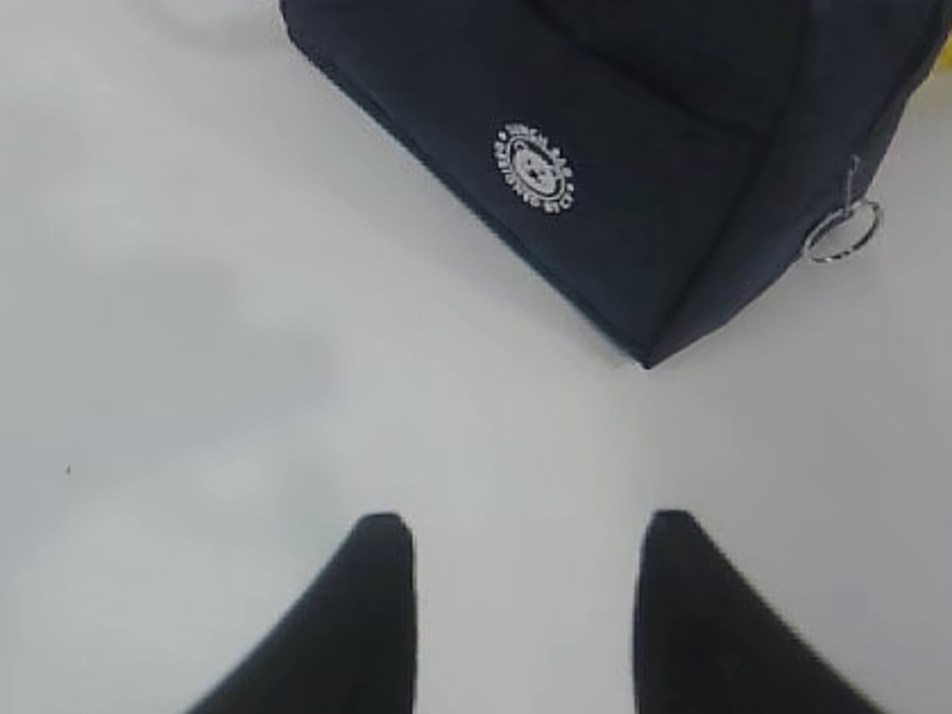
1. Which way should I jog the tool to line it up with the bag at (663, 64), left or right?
Right.
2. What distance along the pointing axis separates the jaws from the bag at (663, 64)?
20.2 centimetres.
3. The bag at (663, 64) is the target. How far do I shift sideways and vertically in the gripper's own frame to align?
3.8 centimetres right and 2.7 centimetres up.
